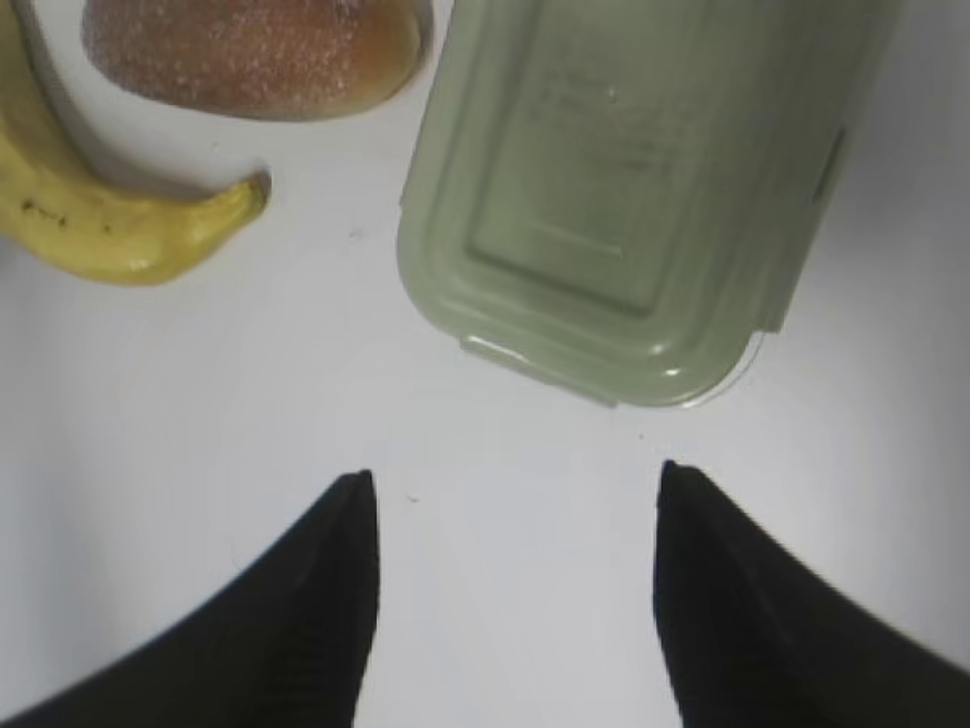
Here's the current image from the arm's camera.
[request] how far is the banana in front of gripper along the direction its pointing
(A) 19.3 centimetres (B) 38.2 centimetres
[reply] (A)
[request] Would the gripper have to move left or right to meet the bread?
(A) right (B) left
[reply] (B)
[request] Is the box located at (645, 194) left or right of the robot hand?
(A) left (B) right
[reply] (B)
[request] Need depth of the bread from the camera.
(A) 5.8 centimetres (B) 2.8 centimetres (C) 11.8 centimetres (D) 24.1 centimetres
[reply] (D)
